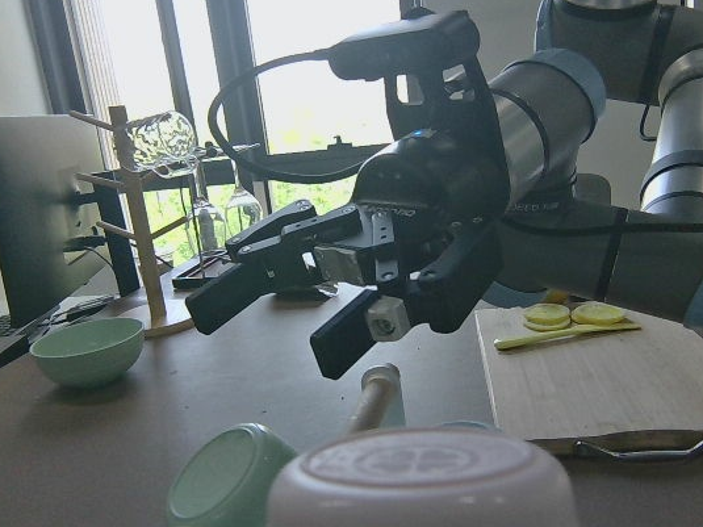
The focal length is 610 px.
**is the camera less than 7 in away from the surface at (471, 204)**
No.

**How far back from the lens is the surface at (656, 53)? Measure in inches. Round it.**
24

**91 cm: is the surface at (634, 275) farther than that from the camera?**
No.

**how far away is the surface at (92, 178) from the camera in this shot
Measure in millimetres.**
969

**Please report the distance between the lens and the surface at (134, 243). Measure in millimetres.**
1289

